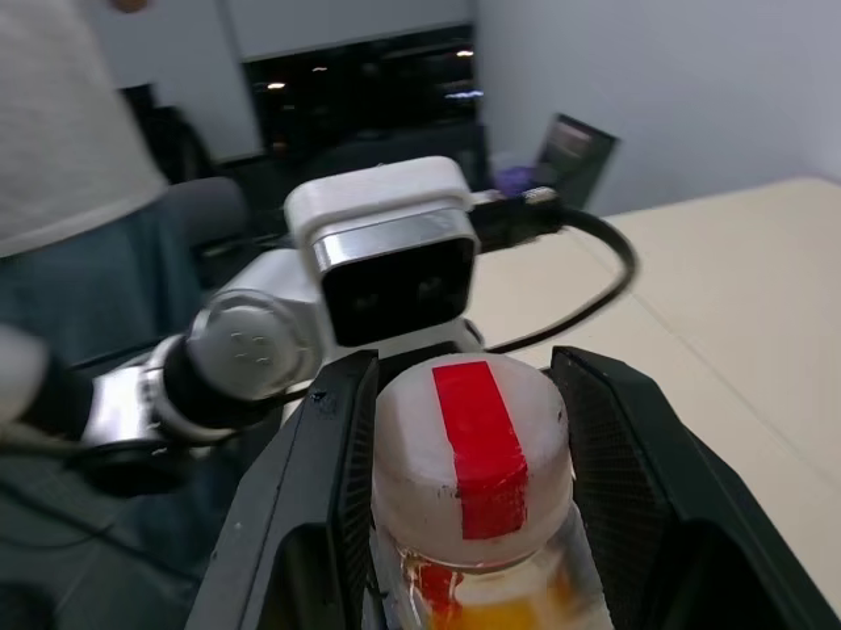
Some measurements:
[INFO] width of the red sticker @ x=492, y=466: 1.0cm
[INFO] the red sticker @ x=492, y=466 tip-to-tip length: 3.0cm
[INFO] the bottle @ x=482, y=550 depth from viewpoint: 8.6cm
